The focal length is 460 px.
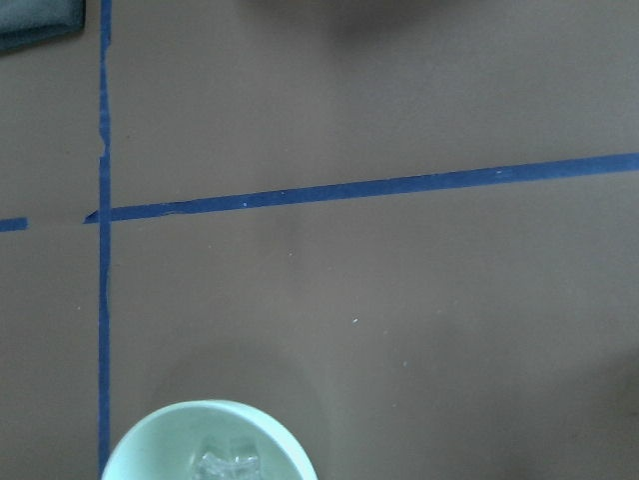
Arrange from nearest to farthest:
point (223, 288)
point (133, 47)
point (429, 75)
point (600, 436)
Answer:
1. point (600, 436)
2. point (429, 75)
3. point (223, 288)
4. point (133, 47)

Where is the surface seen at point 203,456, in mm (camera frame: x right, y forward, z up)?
(-76, 300, -142)

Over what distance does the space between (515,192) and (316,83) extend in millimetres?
147

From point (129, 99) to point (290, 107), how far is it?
0.422 ft

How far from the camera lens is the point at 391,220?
292mm

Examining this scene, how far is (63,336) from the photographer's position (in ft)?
1.140

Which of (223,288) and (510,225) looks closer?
(510,225)

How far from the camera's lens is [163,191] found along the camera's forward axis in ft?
1.099

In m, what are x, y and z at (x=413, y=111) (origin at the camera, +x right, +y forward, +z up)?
(0.059, 0.294, 0.081)

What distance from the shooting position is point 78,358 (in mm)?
343

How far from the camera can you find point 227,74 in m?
0.329

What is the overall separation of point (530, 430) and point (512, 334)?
55 mm

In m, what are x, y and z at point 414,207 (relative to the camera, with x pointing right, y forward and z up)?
(0.059, 0.289, 0.019)

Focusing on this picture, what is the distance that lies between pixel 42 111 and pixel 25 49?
0.191 feet

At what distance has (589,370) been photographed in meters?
0.258

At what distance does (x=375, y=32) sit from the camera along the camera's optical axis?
0.996 feet

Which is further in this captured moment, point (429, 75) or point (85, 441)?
point (85, 441)

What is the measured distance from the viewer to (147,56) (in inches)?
13.66

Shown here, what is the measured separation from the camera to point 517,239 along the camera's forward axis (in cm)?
27.3

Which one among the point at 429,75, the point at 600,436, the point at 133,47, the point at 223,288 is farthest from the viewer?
the point at 133,47

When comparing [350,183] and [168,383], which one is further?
[168,383]

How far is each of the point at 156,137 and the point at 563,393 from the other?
315mm

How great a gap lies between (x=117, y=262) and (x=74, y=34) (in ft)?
0.615
